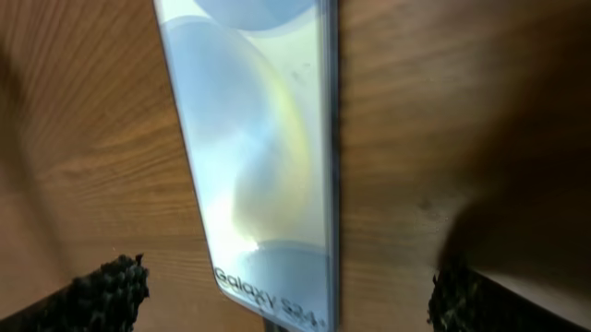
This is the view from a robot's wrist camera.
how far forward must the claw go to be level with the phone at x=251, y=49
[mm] Close to 35 mm.
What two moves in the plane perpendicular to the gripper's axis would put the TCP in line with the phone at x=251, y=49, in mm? The gripper should go 14 mm left and 65 mm up.
